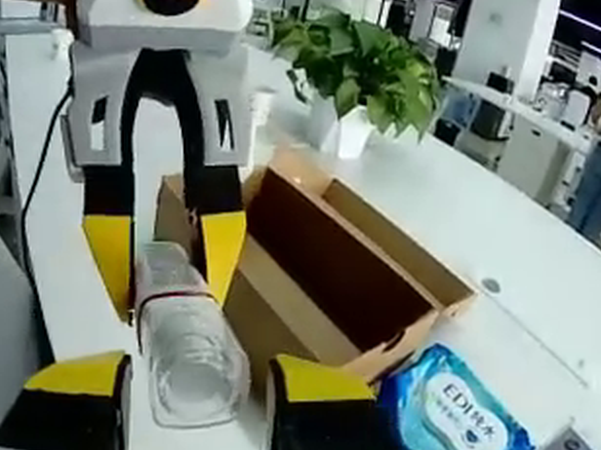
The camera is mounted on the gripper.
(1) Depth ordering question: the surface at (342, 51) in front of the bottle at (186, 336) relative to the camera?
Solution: No.
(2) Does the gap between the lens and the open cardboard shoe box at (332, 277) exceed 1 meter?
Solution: No.
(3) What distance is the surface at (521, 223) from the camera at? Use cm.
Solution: 90.3 centimeters.
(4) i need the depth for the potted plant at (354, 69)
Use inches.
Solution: 29.6 inches.
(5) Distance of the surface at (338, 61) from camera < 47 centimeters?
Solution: No.
